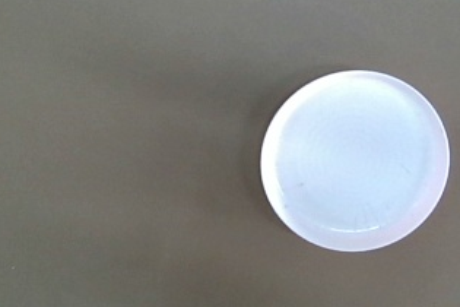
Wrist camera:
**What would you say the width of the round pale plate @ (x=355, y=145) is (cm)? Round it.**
I'd put it at 18 cm.

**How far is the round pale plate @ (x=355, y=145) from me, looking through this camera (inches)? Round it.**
About 22 in from the camera.

